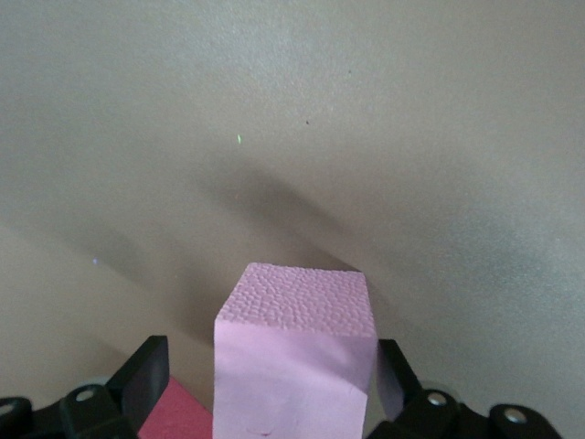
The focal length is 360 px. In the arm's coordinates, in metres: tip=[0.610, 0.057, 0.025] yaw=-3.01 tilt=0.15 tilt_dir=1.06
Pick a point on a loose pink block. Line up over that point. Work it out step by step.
Loose pink block: at (297, 357)
Where the gripper would land: (273, 357)
Gap right in the picture ≈ 0.015 m
Gap up in the picture ≈ 0.020 m
Picture right, in the arm's axes = (cos(yaw), sin(yaw)) = (cos(-3.01), sin(-3.01)) = (-0.991, -0.131)
Picture up, in the arm's axes = (-sin(yaw), cos(yaw)) = (0.131, -0.991)
Move = gap right · picture right + gap up · picture up = 0.015 · (-0.991, -0.131) + 0.020 · (0.131, -0.991) = (-0.012, -0.022) m
Goal = tip + move = (0.610, 0.057) + (-0.012, -0.022) = (0.598, 0.035) m
Distance to move = √((-0.012)² + (-0.022)²) = 0.025 m
Lined up to begin with (within 0.02 m)? 0.025 ≥ 0.02, so no
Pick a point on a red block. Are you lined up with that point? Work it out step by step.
Red block: at (173, 416)
Where the gripper would land: (273, 357)
Gap right in the picture ≈ -0.060 m
Gap up in the picture ≈ -0.048 m
Picture right, in the arm's axes = (cos(yaw), sin(yaw)) = (cos(-3.01), sin(-3.01)) = (-0.991, -0.131)
Picture up, in the arm's axes = (-sin(yaw), cos(yaw)) = (0.131, -0.991)
Move = gap right · picture right + gap up · picture up = -0.060 · (-0.991, -0.131) + (-0.048) · (0.131, -0.991) = (0.053, 0.055) m
Goal = tip + move = (0.610, 0.057) + (0.053, 0.055) = (0.663, 0.112) m
Distance to move = √(0.053² + 0.055²) = 0.076 m
Lined up (within 0.02 m)? 0.076 ≥ 0.02, so no
